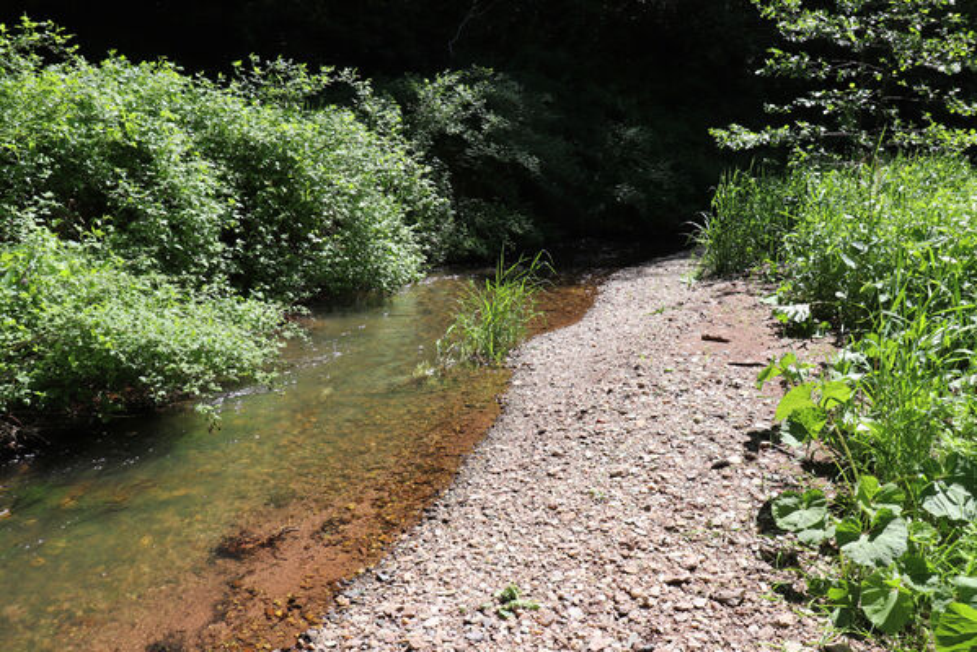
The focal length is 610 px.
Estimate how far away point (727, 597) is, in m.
2.426
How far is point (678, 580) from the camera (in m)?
2.570
